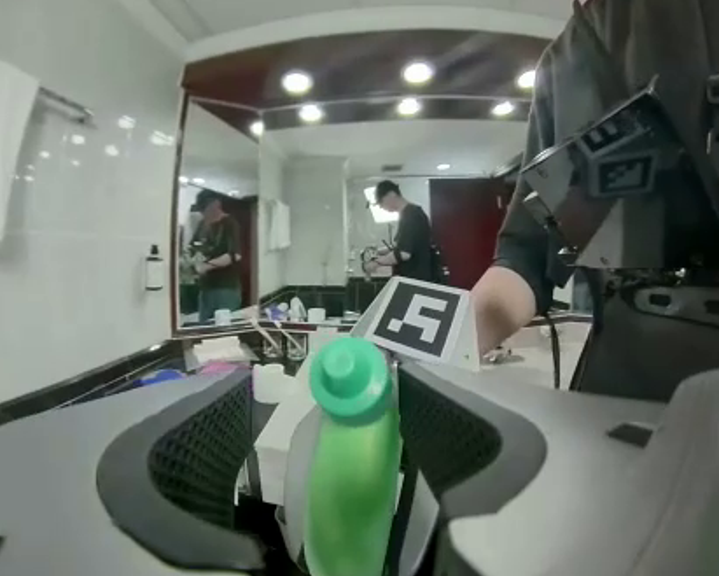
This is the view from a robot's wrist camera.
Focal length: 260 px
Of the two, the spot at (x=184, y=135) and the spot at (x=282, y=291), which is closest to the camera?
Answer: the spot at (x=184, y=135)
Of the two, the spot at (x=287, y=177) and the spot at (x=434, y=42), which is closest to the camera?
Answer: the spot at (x=434, y=42)
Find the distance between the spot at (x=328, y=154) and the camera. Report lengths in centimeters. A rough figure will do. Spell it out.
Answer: two hundred thirty centimetres
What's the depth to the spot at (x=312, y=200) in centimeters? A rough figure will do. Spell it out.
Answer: two hundred forty-two centimetres
